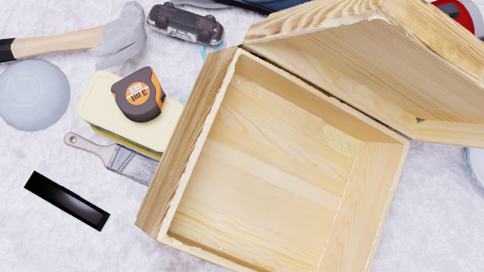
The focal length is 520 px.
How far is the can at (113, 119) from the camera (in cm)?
69.0
